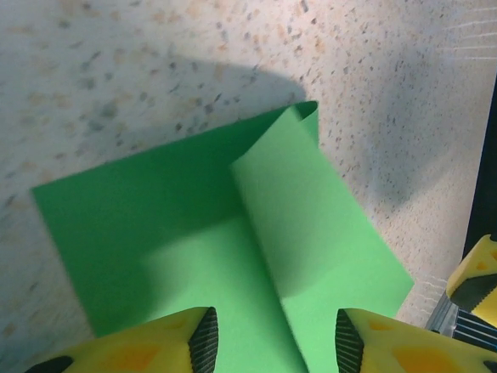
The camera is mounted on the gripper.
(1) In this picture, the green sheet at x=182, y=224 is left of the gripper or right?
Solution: left
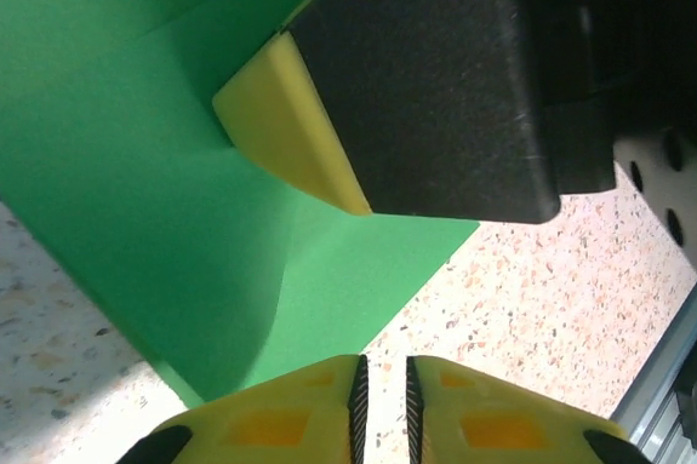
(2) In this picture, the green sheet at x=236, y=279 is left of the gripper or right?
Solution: left
